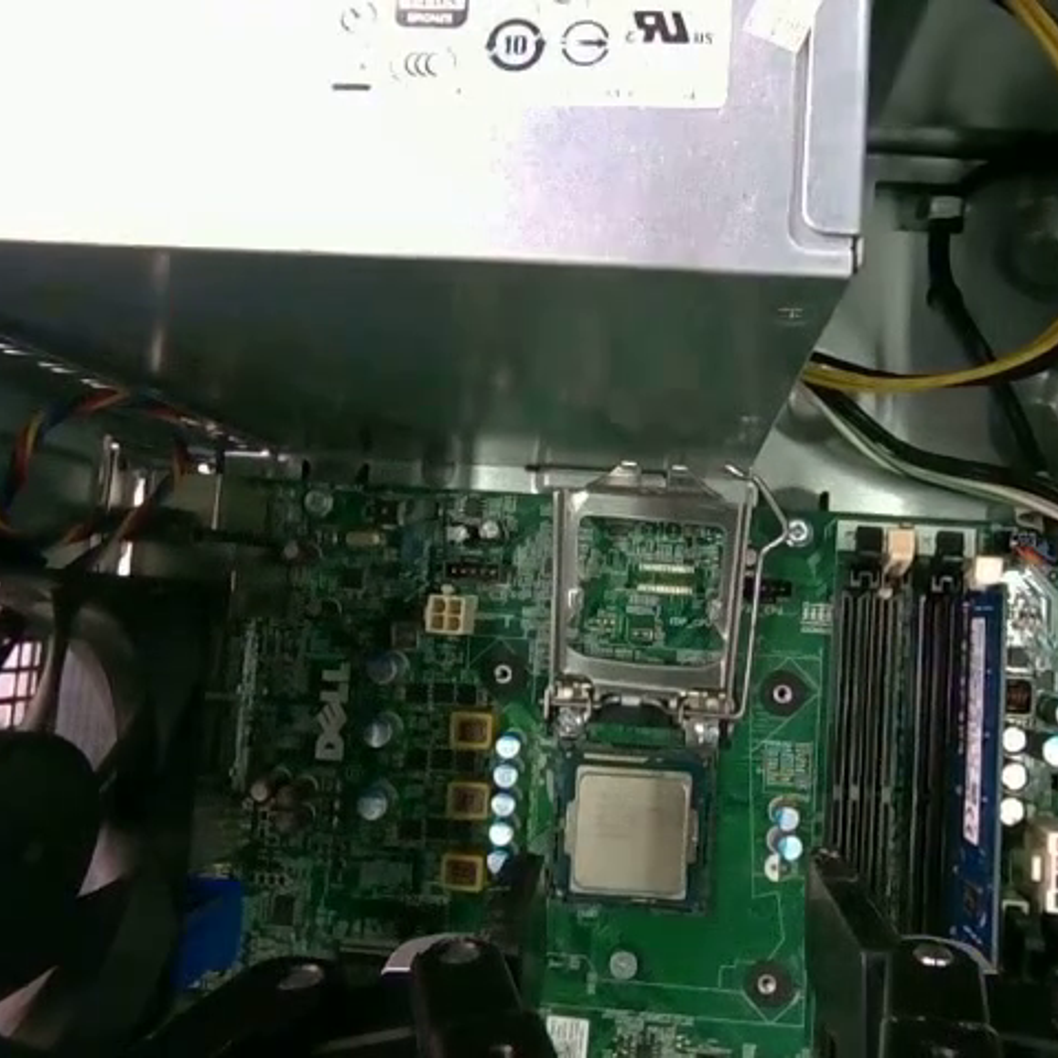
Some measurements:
narrower than 3 inches, the cpu? Return a boolean. Answer: true
Which is closer to where the photo was taken from, the cpu or the grey power supply? Answer: the grey power supply
Using depth, how far is the grey power supply at (366, 245) from the cpu at (633, 834)? Answer: roughly 6.7 inches
Give me the depth of the black fan. Answer: roughly 5.4 inches
